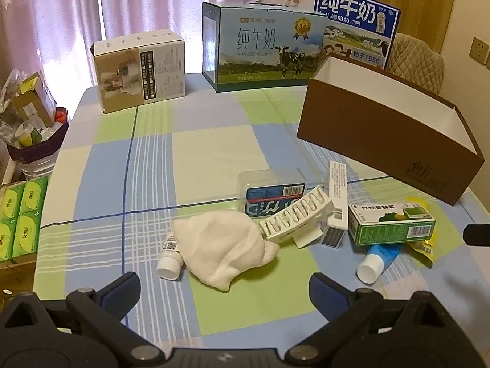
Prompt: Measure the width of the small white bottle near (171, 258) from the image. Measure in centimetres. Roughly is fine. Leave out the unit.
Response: 3

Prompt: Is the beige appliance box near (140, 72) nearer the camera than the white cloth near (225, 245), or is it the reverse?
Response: white cloth

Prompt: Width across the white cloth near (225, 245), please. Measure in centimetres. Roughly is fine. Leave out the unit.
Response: 8

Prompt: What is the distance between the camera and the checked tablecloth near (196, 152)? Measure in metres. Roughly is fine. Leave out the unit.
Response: 0.43

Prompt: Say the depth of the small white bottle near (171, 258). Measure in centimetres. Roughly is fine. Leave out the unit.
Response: 27

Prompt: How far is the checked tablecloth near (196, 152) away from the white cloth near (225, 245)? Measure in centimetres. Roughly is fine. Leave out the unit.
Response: 21

